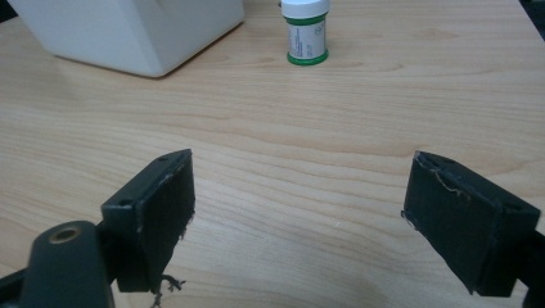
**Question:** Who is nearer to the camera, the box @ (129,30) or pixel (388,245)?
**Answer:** Pixel (388,245).

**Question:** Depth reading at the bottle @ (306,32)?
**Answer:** 23.6 cm.

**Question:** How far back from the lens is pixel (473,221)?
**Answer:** 6.7 cm.

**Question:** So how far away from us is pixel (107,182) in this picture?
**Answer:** 18.3 cm.

